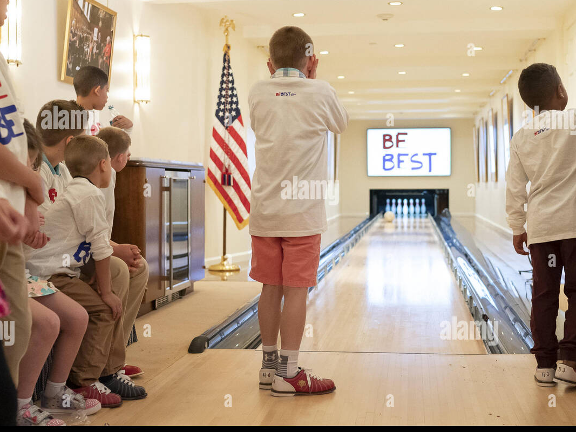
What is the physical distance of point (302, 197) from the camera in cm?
231

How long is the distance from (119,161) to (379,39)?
637 centimetres

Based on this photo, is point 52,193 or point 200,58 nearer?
point 52,193

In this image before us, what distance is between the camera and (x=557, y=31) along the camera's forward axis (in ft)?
24.9

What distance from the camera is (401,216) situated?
835 inches

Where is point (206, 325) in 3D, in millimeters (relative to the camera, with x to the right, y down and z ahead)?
(-470, 634, 3747)

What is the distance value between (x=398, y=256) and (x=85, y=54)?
456 cm

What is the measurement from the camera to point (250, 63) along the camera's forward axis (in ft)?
28.3

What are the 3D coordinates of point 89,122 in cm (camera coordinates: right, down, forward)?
(-104, -49, 344)

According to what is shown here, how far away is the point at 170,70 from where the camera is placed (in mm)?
6339

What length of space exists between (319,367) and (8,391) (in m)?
1.68

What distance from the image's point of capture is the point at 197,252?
5046mm

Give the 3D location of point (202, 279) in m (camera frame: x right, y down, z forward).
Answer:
(-0.74, 0.55, 5.58)

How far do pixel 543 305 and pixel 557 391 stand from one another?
315 mm

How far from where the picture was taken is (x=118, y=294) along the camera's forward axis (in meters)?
2.42

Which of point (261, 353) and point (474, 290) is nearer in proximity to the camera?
point (261, 353)

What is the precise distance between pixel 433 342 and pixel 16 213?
8.35 ft

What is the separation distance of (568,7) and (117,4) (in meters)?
4.77

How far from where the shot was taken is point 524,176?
8.25 feet

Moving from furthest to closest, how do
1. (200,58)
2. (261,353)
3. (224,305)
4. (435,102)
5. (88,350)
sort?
(435,102) → (200,58) → (224,305) → (261,353) → (88,350)

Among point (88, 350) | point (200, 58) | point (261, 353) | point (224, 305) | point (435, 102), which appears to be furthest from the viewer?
point (435, 102)

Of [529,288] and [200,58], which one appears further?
[200,58]

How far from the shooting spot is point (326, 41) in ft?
28.1
